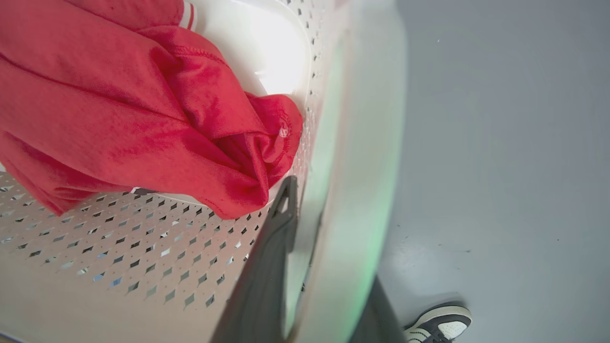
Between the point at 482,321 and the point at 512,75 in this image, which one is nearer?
the point at 512,75

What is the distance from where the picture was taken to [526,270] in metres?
0.54

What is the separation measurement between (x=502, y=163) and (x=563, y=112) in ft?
0.45

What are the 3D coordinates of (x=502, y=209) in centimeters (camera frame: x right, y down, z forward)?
(42.3, 8.6, 48.9)

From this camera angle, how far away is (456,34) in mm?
386

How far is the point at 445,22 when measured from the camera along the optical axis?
14.94 inches

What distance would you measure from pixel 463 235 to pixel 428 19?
0.44 meters

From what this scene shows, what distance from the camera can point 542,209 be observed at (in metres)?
0.48

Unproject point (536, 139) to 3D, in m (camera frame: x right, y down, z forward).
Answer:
(0.446, -0.056, 0.434)

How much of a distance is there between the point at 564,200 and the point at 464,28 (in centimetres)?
42.1

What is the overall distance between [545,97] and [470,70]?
15.5cm

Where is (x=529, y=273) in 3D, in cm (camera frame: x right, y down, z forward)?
(54.6, 25.2, 54.2)

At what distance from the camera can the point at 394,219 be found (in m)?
0.51

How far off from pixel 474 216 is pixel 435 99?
10.70 inches

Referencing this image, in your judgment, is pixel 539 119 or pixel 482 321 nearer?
pixel 539 119

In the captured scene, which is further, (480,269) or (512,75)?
(480,269)

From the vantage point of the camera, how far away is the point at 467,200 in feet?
1.61

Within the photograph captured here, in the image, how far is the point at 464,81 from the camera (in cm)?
41.3

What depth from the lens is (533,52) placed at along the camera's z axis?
1.273ft

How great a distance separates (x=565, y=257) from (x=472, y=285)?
0.22 m

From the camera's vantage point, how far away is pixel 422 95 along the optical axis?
0.43 meters
